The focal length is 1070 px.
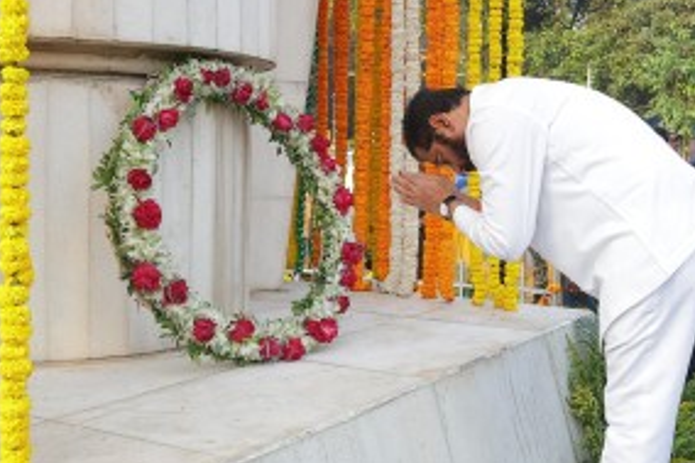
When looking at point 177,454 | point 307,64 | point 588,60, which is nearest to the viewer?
point 177,454

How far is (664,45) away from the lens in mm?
25168

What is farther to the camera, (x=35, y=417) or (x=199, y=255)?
(x=199, y=255)

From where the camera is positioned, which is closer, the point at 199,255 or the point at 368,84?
the point at 199,255

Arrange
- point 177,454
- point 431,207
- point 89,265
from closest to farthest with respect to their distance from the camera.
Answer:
point 177,454 → point 431,207 → point 89,265

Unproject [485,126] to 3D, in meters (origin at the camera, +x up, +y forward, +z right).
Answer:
(0.33, 3.30, 0.43)

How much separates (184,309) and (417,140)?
46.0 inches

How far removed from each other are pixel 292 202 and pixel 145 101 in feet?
9.43

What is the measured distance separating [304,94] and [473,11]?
5.03ft

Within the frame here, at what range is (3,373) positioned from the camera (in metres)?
2.64

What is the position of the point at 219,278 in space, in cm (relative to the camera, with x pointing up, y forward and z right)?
(-20, 482, -57)

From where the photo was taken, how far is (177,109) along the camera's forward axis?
166 inches

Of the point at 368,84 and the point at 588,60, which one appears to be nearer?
the point at 368,84

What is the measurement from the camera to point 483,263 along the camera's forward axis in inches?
224

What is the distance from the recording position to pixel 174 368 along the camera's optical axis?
13.8 ft

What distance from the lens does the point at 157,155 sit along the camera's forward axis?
422cm

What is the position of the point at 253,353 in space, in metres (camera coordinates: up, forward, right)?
(-0.47, 4.15, -0.36)

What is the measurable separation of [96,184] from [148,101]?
1.23 ft

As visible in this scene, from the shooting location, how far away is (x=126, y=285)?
4.36m

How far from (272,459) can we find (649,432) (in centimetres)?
115

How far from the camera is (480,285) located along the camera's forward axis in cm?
564

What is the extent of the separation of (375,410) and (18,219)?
137 centimetres

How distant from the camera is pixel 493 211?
3.33m
